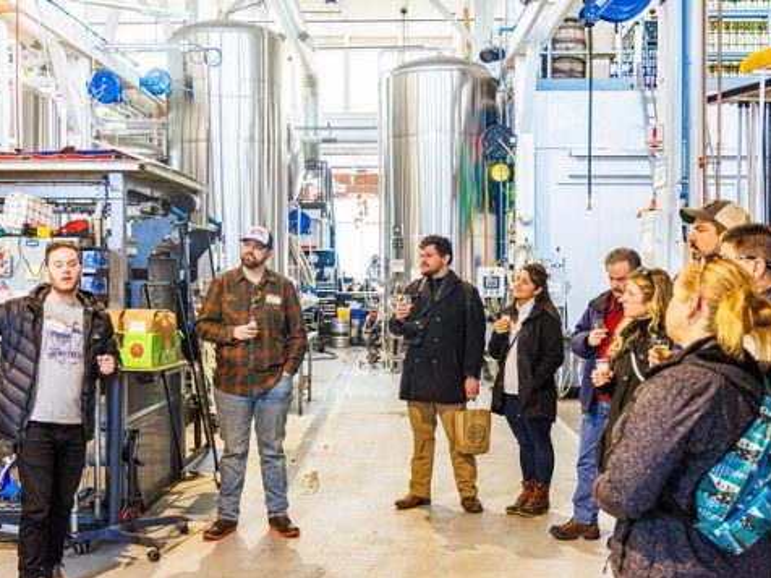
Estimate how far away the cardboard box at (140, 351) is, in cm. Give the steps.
Edges: (119, 351), (161, 351)
True span ≈ 19.1 cm
Apparent span = 161 − 119 = 42 px
Focal length ≈ 920 px
Depth = focal length × true span ÷ apparent span = 920 × 19.1 ÷ 42 = 418.4 cm
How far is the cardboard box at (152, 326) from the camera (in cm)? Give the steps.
Edges: (121, 323), (176, 327)
True span ≈ 25.5 cm
Apparent span = √((176 − 121)² + (327 − 323)²) = 55 px
Depth = focal length × true span ÷ apparent span = 920 × 25.5 ÷ 55 = 426.5 cm
